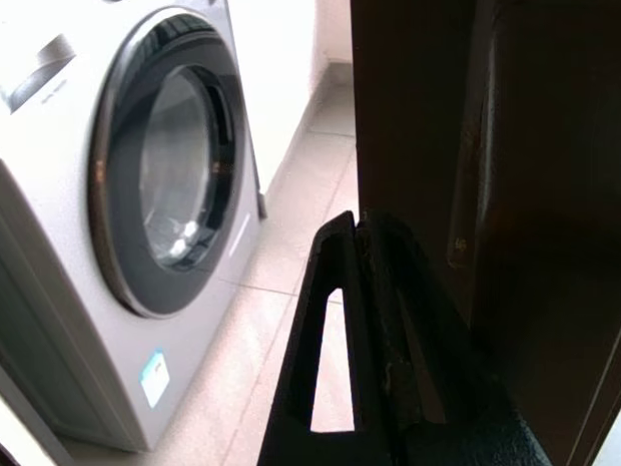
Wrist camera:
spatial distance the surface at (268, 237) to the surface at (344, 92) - 0.607 m.
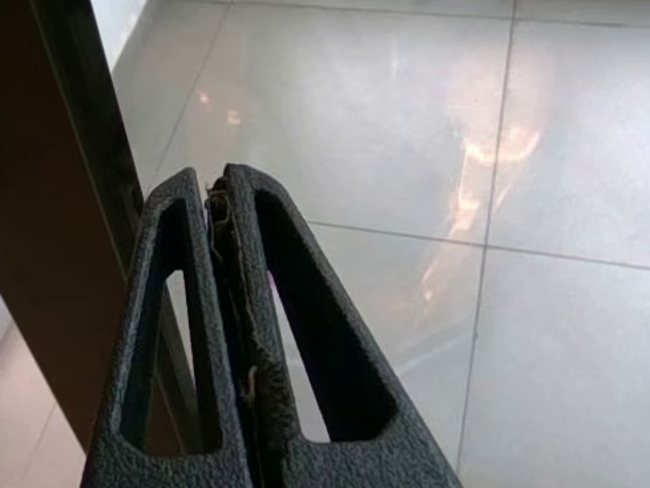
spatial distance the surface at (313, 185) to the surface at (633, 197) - 0.516 m.
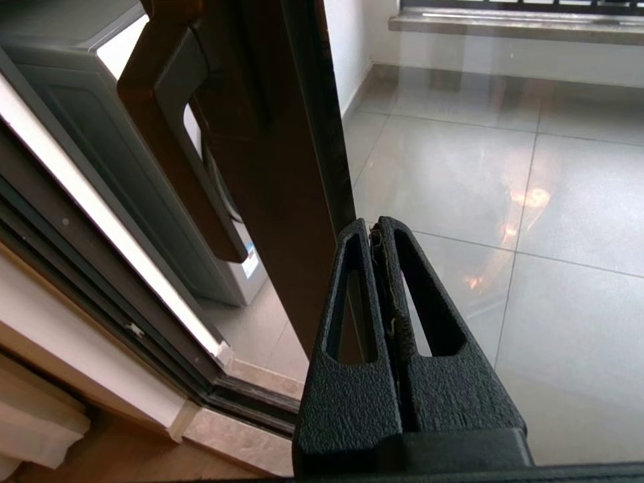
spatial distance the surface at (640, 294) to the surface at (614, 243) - 0.180 m.
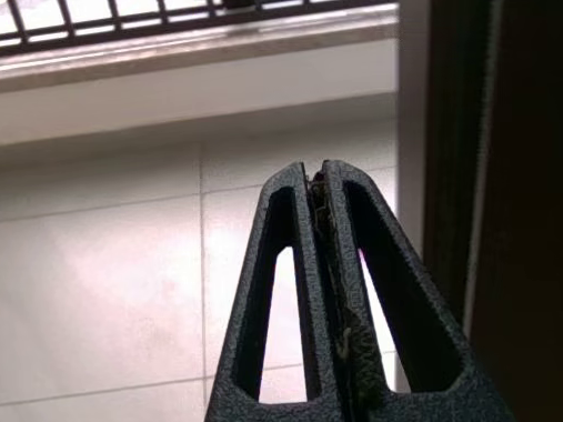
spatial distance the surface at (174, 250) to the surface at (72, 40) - 0.676 m.
